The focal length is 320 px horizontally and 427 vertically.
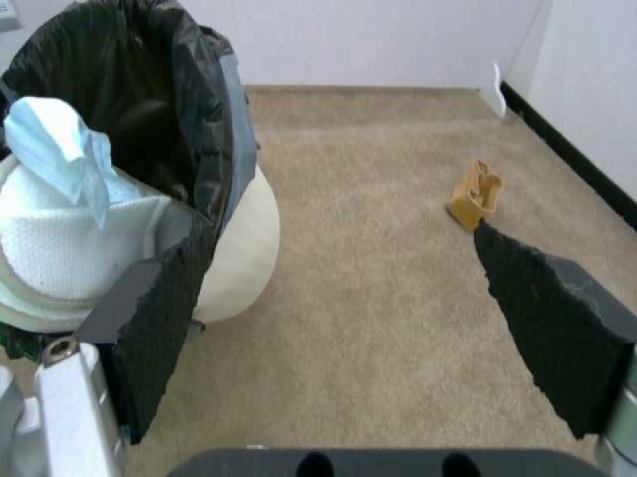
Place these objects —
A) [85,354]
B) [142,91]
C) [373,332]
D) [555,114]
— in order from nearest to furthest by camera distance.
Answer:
[85,354], [142,91], [373,332], [555,114]

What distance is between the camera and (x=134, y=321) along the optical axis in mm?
78

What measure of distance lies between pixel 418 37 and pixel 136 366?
1.186 m

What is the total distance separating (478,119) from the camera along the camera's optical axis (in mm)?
1208

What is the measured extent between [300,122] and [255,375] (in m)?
0.583

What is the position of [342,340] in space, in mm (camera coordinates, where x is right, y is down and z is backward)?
(40, 133, -573)

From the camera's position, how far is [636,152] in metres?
1.009

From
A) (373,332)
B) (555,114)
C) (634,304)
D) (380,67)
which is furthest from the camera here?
(555,114)

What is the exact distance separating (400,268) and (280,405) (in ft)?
1.137

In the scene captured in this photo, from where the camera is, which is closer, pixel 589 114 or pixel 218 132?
pixel 218 132

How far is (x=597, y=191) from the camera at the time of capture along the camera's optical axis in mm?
1098

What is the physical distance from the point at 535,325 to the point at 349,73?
1036 millimetres

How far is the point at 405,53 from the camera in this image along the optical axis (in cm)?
108.3

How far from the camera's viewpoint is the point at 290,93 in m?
0.991

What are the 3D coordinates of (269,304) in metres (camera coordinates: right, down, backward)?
(-0.090, 0.086, -0.578)

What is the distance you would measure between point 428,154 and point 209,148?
852mm

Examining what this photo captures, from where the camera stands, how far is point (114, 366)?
0.072 metres

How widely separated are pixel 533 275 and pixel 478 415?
1.821 ft

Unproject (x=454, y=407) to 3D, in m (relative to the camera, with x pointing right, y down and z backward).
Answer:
(0.232, 0.216, -0.551)

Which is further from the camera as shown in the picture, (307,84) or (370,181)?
(307,84)

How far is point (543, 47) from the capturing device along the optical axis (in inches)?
47.82

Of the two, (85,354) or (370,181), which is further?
(370,181)

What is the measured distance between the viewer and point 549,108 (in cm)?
121.7
